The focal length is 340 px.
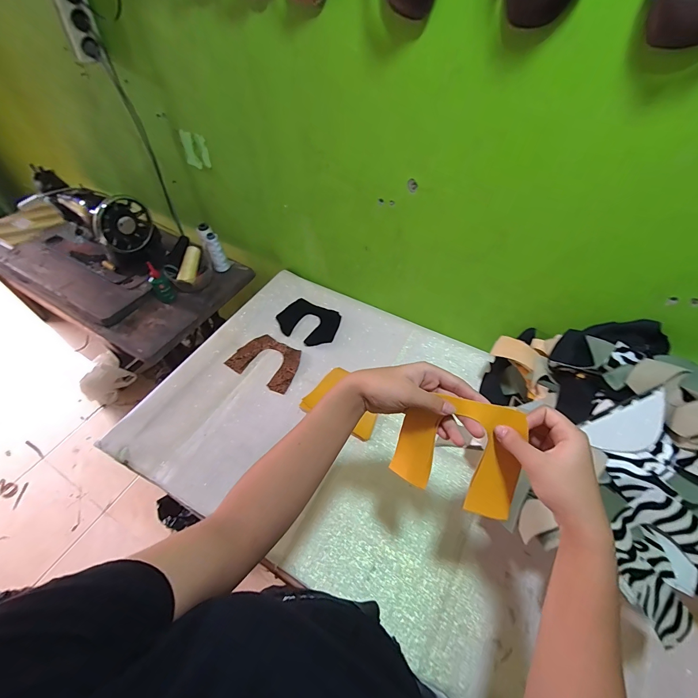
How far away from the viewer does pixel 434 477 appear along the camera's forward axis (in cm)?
62.4

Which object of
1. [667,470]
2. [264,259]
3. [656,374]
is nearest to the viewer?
[667,470]

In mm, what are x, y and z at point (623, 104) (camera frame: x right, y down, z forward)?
(338, -300, 414)

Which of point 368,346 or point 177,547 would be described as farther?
point 368,346

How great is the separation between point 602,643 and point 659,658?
1.225ft

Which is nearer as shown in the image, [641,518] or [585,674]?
[585,674]

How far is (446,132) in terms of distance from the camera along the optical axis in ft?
1.771

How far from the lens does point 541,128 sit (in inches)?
18.68

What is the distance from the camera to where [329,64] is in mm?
554

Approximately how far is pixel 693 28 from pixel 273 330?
2.608 feet

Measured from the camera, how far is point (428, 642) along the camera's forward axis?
48.9cm

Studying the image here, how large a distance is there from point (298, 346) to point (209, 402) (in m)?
0.236

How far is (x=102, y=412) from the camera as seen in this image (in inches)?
62.07

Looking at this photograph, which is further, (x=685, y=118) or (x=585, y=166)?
(x=585, y=166)

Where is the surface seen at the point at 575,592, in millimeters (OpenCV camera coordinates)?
(186, 200, 277)

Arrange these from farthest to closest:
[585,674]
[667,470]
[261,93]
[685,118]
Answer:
1. [261,93]
2. [667,470]
3. [685,118]
4. [585,674]

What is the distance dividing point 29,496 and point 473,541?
1.744m

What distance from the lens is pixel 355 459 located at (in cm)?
65.1

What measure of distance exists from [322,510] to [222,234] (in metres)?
0.802

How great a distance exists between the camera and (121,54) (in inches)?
29.63

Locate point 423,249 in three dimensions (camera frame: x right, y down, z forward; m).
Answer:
(0.158, -0.213, 0.719)

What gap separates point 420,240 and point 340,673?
2.227 feet

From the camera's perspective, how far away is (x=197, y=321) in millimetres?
900
